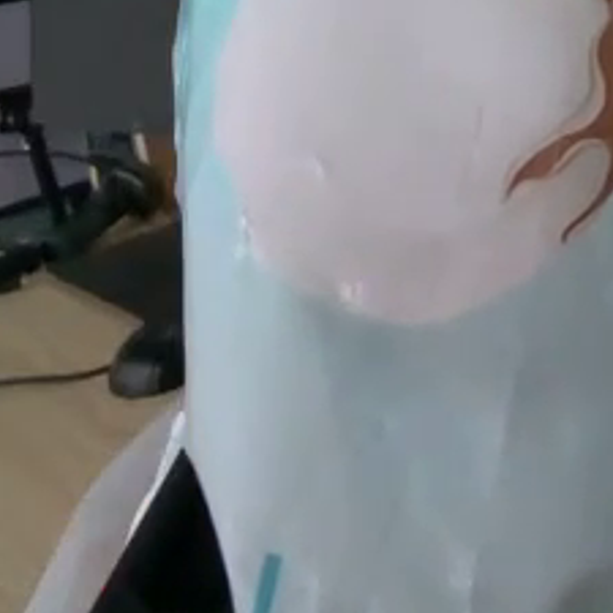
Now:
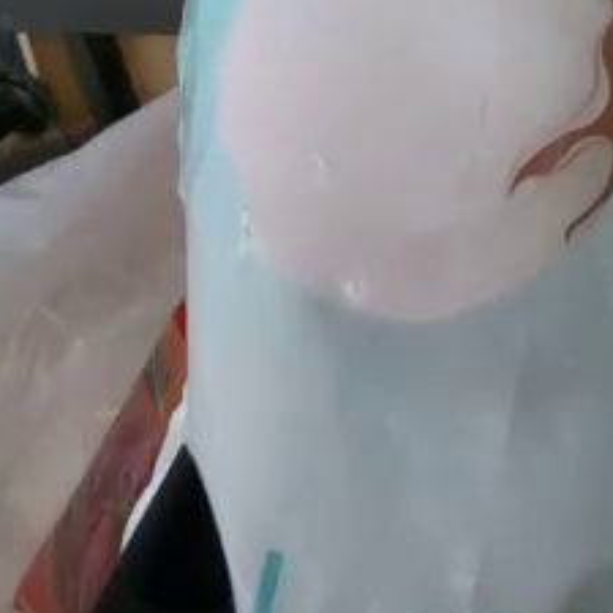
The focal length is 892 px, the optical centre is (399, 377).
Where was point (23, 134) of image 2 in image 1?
[133, 217]
